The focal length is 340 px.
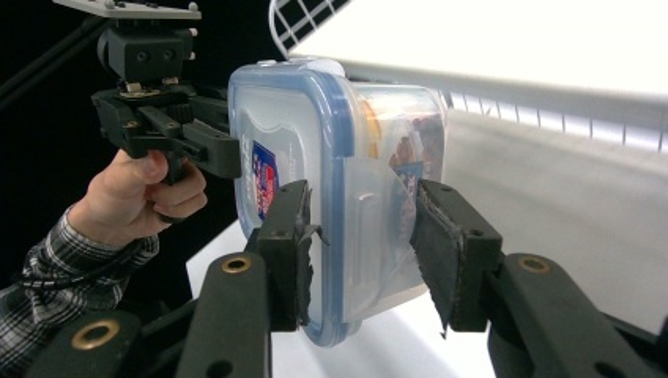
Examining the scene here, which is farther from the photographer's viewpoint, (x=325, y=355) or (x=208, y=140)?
(x=325, y=355)

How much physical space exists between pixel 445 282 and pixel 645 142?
0.32 m

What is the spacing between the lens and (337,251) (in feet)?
0.32

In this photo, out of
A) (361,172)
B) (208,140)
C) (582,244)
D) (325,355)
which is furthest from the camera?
(325,355)

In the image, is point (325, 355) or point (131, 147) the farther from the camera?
point (325, 355)

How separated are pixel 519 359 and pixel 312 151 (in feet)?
0.23

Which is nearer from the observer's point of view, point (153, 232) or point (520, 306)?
point (520, 306)

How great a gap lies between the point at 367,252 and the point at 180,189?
0.659 feet

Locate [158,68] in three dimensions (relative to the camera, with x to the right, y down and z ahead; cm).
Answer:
(-12.2, -8.4, 23.7)

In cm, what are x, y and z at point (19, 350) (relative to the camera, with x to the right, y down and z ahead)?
(-26.9, 13.9, 29.3)

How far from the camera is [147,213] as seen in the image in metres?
0.28

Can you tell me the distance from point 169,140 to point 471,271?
180 millimetres

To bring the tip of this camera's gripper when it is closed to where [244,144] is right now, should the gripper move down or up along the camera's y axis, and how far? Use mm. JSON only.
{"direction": "up", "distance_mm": 30}

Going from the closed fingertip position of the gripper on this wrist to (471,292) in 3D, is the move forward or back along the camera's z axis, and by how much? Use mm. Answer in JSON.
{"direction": "back", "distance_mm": 37}

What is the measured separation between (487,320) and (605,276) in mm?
225

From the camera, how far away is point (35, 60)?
0.89m

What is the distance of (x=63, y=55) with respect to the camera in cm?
91.0

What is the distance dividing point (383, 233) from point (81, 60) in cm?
114.6

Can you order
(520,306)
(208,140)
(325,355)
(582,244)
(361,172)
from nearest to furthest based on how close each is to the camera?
(520,306), (361,172), (208,140), (582,244), (325,355)

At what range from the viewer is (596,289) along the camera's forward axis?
23.4 centimetres

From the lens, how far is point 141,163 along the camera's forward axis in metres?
0.22

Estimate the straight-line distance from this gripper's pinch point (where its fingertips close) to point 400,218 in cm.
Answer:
1.3

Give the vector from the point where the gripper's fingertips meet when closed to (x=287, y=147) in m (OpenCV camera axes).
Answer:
(-0.026, -0.022, 0.018)

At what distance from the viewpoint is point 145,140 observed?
0.648 ft

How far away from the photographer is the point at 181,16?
0.23 metres

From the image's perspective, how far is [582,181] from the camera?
0.29 m

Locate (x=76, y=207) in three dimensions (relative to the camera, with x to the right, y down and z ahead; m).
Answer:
(-0.208, 0.015, 0.275)
